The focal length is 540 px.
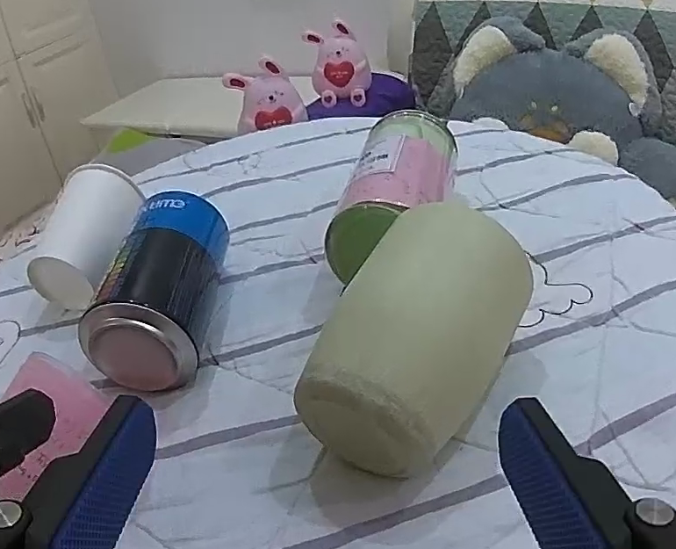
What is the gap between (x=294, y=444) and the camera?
0.235 meters

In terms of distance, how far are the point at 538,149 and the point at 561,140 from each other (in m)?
0.444

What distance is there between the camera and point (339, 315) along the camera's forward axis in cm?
21.6

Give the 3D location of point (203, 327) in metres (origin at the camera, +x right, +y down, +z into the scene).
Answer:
(-0.071, 0.028, 0.279)

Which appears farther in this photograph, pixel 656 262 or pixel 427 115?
pixel 427 115

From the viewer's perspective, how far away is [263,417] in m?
0.251

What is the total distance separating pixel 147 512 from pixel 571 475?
19.0 centimetres

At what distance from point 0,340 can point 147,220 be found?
0.476ft

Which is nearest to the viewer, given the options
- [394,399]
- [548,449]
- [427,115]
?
[548,449]

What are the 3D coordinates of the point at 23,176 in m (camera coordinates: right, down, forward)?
(-1.197, -0.367, 1.789)

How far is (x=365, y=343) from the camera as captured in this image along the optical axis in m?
0.196

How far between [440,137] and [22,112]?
1.918m

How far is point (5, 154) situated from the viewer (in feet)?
5.574

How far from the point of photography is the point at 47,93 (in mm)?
1786

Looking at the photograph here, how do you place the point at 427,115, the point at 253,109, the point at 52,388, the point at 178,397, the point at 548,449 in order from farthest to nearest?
the point at 253,109 > the point at 427,115 > the point at 178,397 > the point at 52,388 > the point at 548,449

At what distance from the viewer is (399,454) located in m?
0.192

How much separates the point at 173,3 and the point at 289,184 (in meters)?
1.543

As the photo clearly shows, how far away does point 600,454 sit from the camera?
0.662ft

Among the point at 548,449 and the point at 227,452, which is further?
the point at 227,452

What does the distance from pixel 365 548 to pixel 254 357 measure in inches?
5.06

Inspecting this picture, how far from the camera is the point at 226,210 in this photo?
419mm

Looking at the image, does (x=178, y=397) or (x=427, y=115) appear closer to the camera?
(x=178, y=397)

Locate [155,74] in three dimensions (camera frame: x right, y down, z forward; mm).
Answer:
(-690, -760, 1877)
